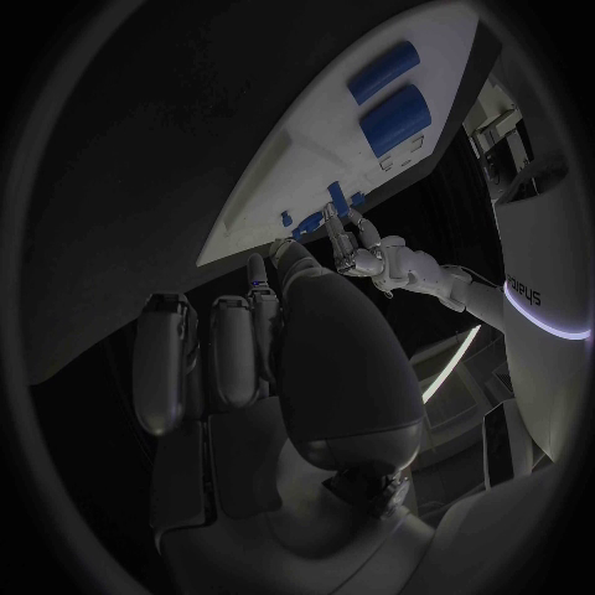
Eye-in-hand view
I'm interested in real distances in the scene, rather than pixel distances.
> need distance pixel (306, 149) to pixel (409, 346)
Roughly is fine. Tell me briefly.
Straight line: 147cm.
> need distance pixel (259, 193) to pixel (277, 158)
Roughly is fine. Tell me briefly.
Straight line: 4cm.
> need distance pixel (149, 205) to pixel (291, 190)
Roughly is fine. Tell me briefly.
Straight line: 14cm.
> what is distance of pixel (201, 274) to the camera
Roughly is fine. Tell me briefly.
It's roughly 33cm from the lens.
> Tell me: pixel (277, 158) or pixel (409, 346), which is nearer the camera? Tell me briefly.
Pixel (277, 158) is nearer.
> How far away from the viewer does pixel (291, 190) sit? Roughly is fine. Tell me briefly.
Roughly 17cm.
